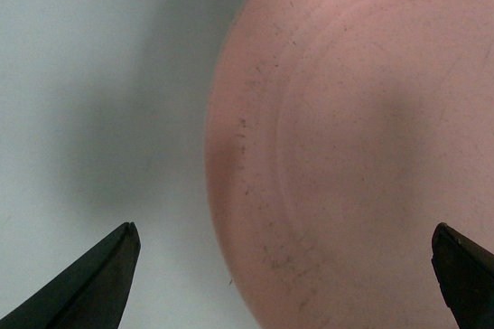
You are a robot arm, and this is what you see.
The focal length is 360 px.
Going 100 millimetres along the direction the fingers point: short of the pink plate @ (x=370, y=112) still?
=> No
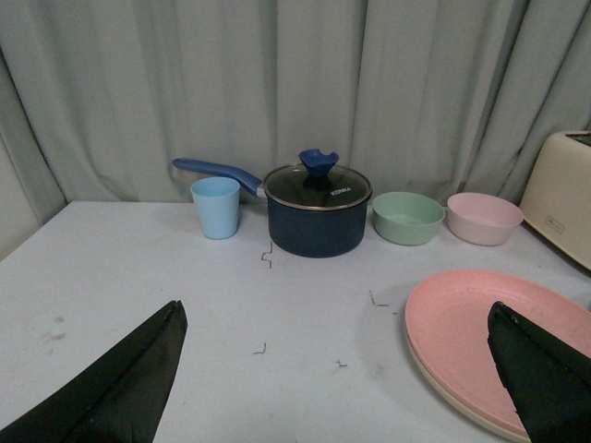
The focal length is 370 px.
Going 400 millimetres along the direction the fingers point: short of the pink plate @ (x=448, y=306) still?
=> No
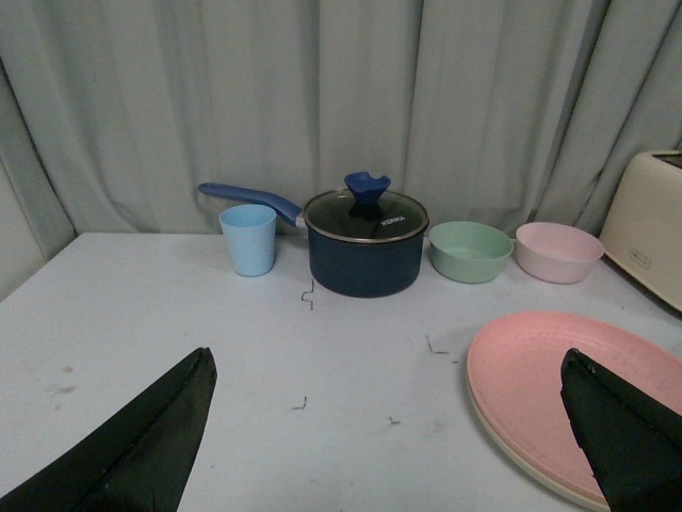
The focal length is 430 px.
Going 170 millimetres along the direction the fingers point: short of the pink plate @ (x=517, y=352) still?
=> Yes
